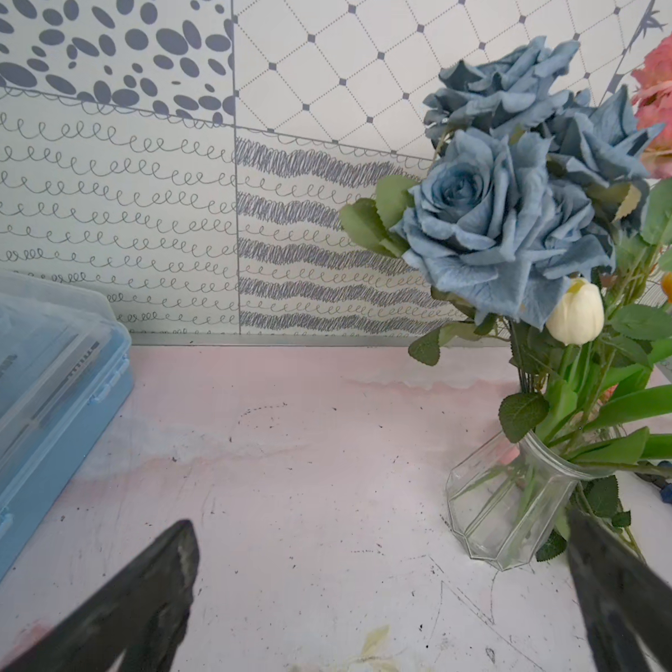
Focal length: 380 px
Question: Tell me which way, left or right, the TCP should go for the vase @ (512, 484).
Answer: Right.

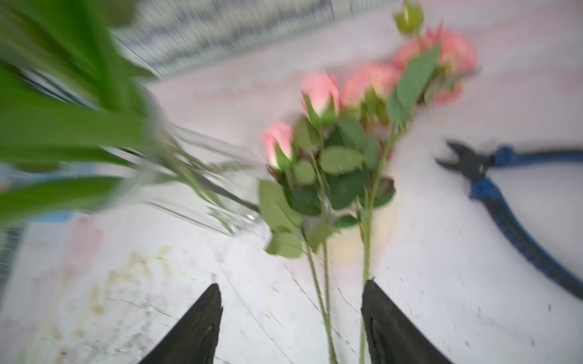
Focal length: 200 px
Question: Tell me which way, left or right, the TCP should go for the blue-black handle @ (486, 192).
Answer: Right.

